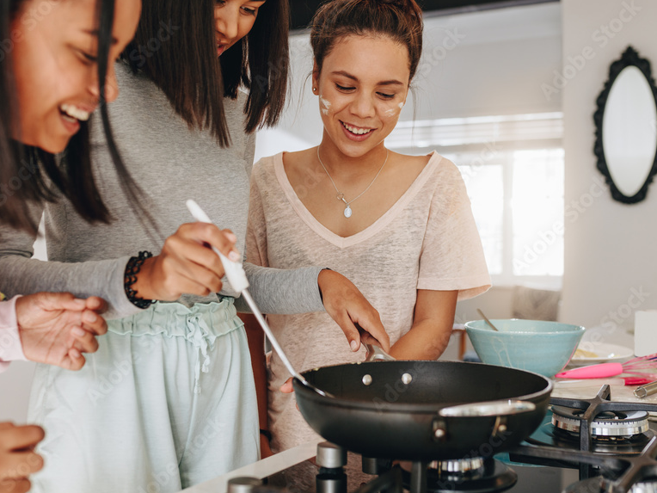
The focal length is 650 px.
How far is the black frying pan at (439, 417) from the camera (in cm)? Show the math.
Edges: (296, 401), (550, 401)
Real size ≈ 23.8 cm
Size in the image = 550 - 296 = 254 px
Depth = focal length × real size / size in the image = 650 × 23.8 / 254 = 60.9 cm
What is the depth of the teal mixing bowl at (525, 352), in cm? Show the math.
Edges: (465, 329), (577, 348)
Real size ≈ 20.2 cm
Size in the image = √((577 - 465)² + (348 - 329)²) = 114 px
Depth = focal length × real size / size in the image = 650 × 20.2 / 114 = 115.2 cm
